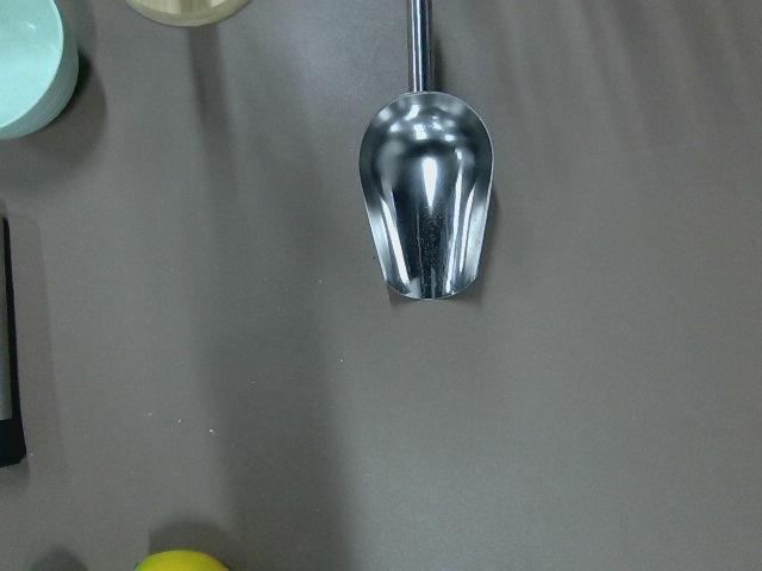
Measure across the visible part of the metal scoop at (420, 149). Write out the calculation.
True size ≈ 9.3 cm
Endpoints: (361, 149), (491, 149)
Apparent size = 491 - 361 = 130 px
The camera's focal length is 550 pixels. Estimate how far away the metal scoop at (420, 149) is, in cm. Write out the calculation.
Distance from the camera = focal length · true size / apparent size = 550 · 9.3 / 130 = 39.3 cm
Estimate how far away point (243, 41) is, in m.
0.46
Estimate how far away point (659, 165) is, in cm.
41.7
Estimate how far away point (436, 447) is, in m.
0.41
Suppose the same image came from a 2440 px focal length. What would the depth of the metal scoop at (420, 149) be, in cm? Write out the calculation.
Distance from the camera = focal length · true size / apparent size = 2440 · 9.3 / 130 = 174.6 cm
